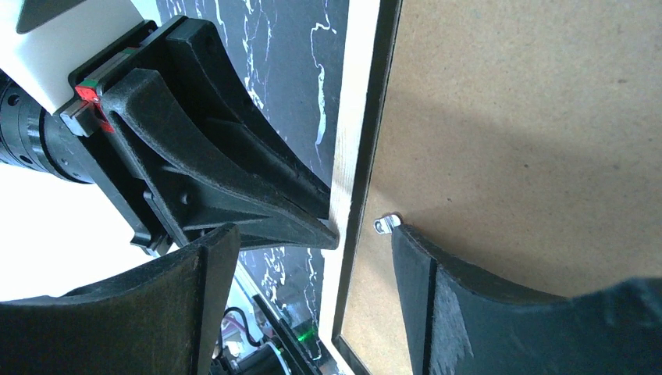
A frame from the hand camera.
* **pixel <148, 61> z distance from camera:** 13.3 centimetres
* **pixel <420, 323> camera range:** 10.5 centimetres
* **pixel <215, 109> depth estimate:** 15.9 centimetres
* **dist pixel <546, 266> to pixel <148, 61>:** 16.0 centimetres
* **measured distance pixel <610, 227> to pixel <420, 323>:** 5.7 centimetres
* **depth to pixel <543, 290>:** 10.6 centimetres
